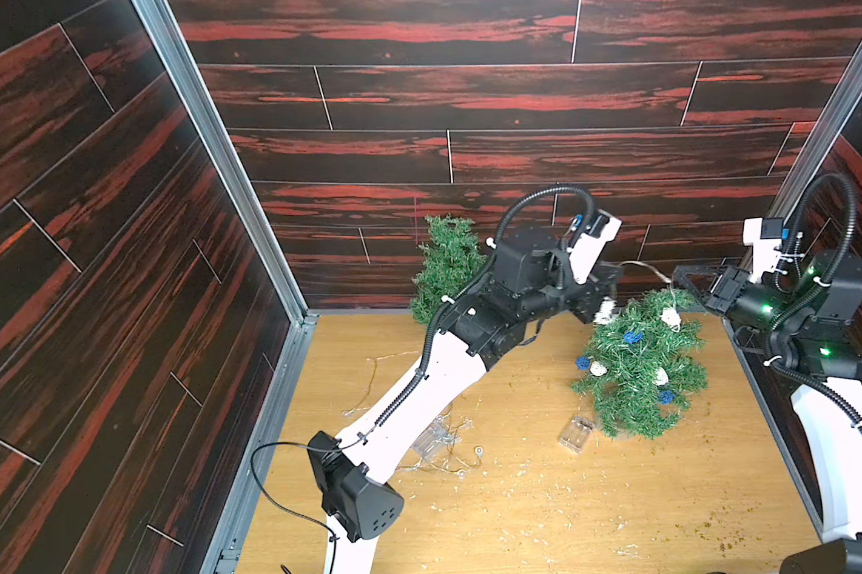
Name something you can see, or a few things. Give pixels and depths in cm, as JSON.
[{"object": "right clear battery box", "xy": [577, 430], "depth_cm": 98.4}]
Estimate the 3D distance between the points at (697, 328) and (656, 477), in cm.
33.5
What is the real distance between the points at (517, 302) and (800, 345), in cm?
33.7
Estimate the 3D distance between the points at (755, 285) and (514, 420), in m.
0.564
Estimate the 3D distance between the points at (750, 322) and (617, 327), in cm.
21.8
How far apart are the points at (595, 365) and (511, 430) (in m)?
0.256
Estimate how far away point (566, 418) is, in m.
1.010
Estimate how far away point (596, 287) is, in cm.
57.6
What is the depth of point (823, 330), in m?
0.538
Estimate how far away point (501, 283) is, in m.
0.530
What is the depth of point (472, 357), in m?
0.503
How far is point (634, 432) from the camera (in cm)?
85.7
